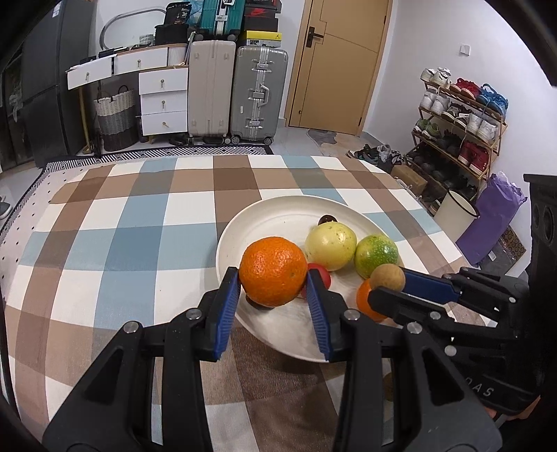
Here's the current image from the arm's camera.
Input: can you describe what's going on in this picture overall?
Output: a black gripper is holding a round orange fruit over a white plate with other fruit on it, on a table with a checked cloth. behind the table there are suitcases, white drawers, a wooden door and a rack full of shoes.
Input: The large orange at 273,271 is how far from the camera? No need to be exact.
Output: around 109 millimeters
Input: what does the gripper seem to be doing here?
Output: picking up or placing fruit
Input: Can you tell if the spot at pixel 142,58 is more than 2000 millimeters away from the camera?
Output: no
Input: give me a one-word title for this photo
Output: fruit
